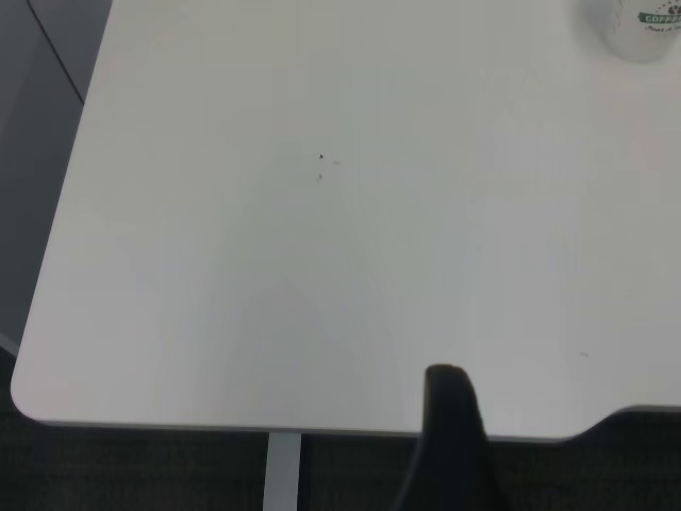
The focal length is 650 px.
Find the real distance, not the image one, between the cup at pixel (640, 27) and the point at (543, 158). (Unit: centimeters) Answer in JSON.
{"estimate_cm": 14}
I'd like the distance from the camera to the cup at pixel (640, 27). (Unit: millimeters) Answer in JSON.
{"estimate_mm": 571}
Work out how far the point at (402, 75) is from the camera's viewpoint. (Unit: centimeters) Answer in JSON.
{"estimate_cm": 61}
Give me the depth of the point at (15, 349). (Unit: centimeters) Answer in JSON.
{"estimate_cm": 95}
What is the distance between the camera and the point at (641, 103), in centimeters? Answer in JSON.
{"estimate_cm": 58}
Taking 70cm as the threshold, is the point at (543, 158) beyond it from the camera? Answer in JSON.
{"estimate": false}
